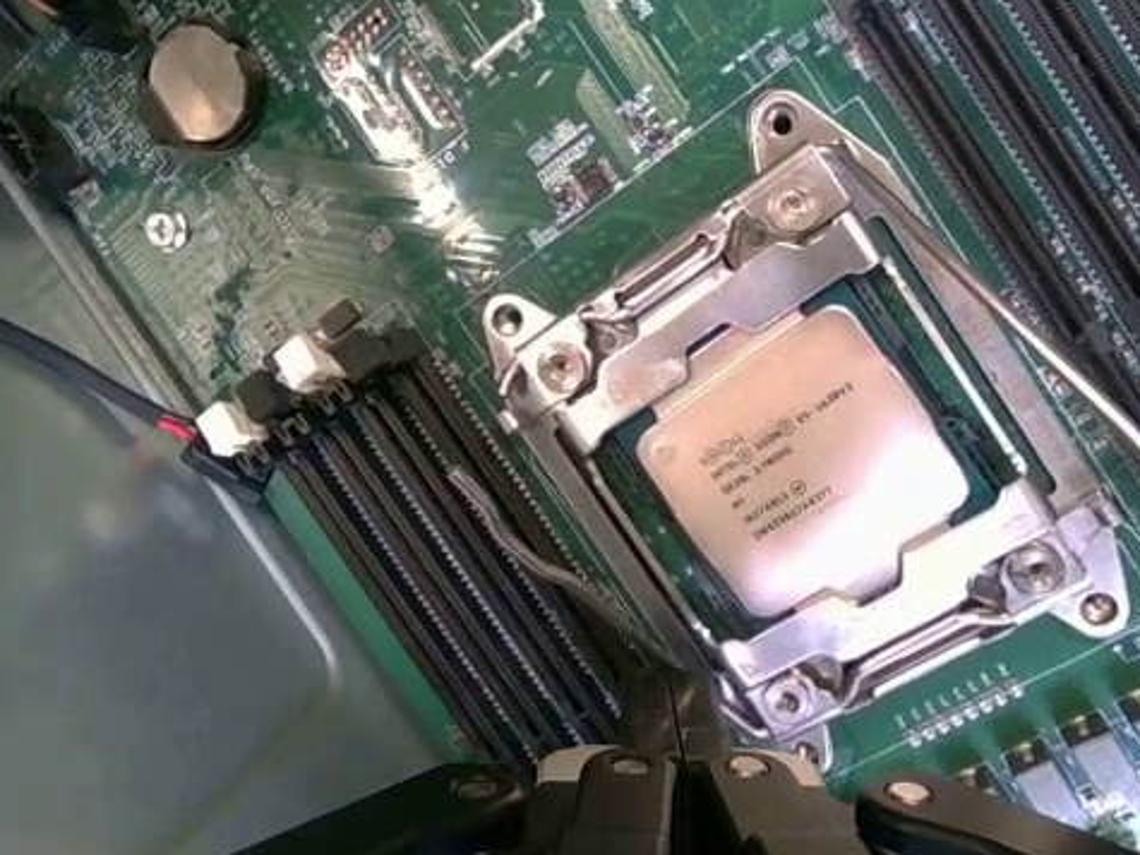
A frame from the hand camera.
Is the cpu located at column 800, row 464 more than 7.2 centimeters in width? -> No.
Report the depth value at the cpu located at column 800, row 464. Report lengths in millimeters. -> 151 millimeters.
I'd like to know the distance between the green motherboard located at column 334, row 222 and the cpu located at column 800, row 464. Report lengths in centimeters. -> 9.3 centimeters.
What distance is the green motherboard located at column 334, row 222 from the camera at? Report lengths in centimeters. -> 17.0 centimeters.
